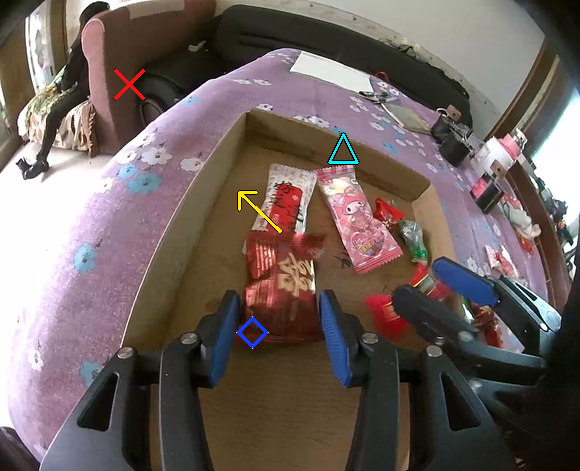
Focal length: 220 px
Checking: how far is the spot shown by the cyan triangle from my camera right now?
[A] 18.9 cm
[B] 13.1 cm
A

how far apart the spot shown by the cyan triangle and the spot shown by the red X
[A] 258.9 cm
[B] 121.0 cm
B

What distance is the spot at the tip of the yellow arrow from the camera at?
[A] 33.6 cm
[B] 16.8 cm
B

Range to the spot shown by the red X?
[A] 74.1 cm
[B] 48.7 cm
A

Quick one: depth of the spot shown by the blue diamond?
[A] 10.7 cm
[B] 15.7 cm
A

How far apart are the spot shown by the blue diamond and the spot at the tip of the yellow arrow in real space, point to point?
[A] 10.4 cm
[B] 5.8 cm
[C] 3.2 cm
A

